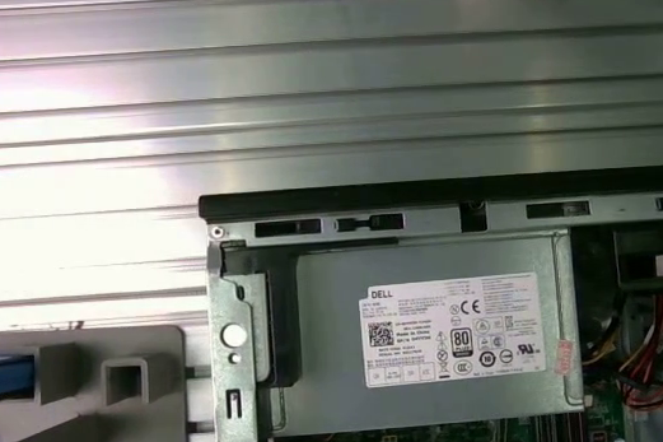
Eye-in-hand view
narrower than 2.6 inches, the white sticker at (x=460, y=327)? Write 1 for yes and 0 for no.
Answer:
1
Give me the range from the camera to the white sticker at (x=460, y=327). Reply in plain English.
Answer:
The white sticker at (x=460, y=327) is at a depth of 8.5 inches.
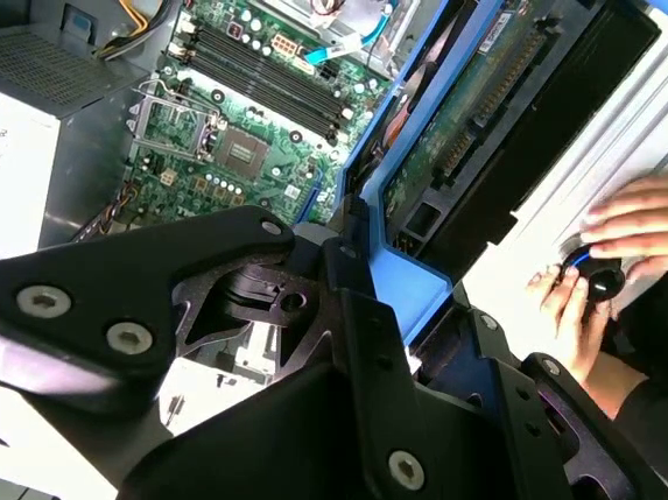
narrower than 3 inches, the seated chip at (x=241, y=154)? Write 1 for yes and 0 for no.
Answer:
1
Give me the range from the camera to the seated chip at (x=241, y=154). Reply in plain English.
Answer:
The seated chip at (x=241, y=154) is at a depth of 16.8 inches.
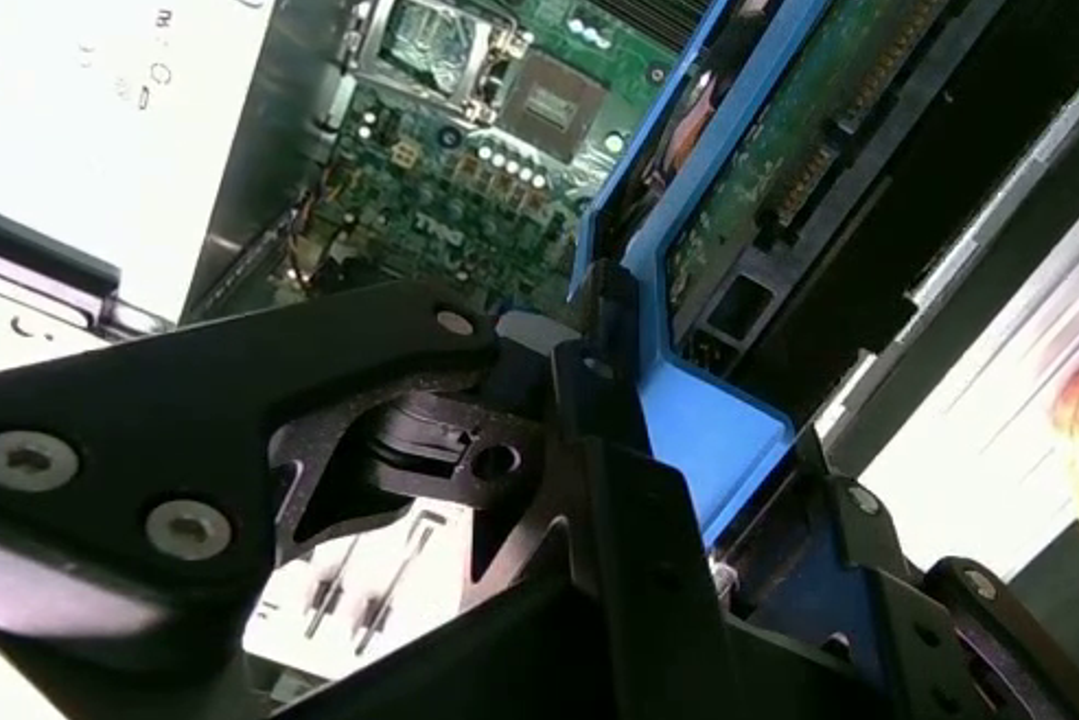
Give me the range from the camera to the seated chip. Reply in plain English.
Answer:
The seated chip is at a depth of 16.3 inches.
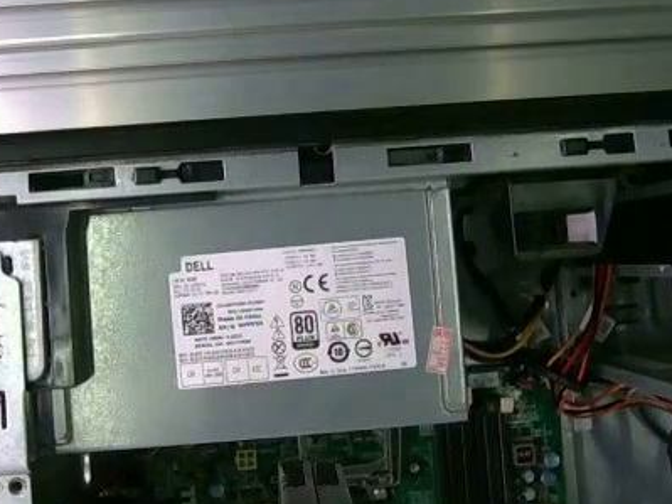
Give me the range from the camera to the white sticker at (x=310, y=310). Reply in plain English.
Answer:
The white sticker at (x=310, y=310) is at a depth of 8.5 inches.
